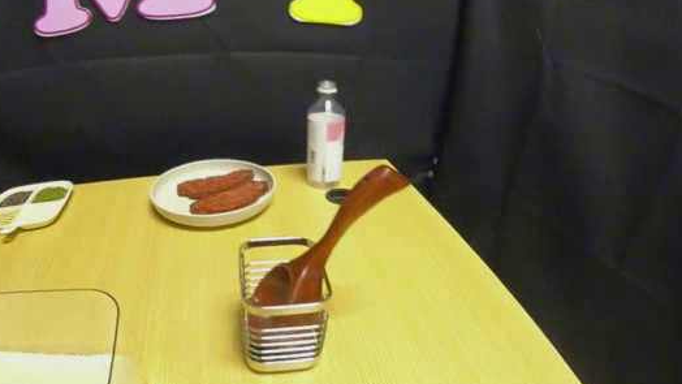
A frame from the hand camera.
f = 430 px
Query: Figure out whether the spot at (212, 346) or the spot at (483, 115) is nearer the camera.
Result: The spot at (212, 346).
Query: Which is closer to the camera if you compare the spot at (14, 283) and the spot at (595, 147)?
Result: The spot at (14, 283).
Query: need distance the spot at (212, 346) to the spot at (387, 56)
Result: Roughly 80.8 cm.
